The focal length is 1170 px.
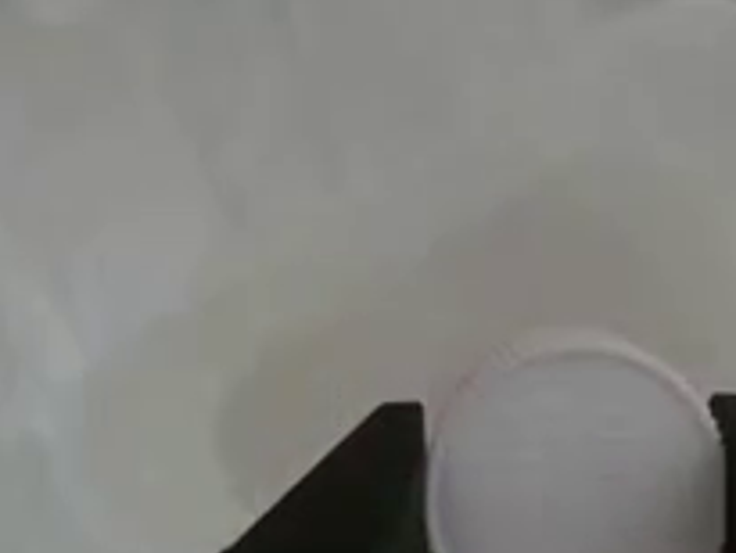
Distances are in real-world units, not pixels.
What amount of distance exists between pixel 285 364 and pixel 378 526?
0.512 feet

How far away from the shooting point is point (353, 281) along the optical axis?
0.772 feet

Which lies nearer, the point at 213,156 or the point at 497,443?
the point at 497,443

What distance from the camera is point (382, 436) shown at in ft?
0.32

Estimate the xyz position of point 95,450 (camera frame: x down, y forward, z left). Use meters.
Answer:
(0.034, 0.236, 0.053)

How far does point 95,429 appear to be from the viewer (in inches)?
9.30

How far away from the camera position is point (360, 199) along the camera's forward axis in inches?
9.32

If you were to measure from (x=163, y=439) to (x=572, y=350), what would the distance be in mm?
147

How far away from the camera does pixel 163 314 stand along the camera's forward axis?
23.7 centimetres

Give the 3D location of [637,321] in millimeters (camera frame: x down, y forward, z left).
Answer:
(9, 231, -54)

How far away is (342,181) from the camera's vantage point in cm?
23.7

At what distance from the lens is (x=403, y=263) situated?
23.5 cm

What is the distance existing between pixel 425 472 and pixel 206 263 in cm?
14.6

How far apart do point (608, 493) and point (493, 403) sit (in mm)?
12

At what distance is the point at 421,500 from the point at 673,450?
0.071 ft

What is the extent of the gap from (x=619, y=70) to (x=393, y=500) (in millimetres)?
170

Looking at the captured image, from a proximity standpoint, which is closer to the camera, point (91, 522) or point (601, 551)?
point (601, 551)

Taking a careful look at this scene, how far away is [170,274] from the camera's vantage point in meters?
0.24

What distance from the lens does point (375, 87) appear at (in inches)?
9.38

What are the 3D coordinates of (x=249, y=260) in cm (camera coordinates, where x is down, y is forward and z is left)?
(-0.3, 23.7, 2.3)
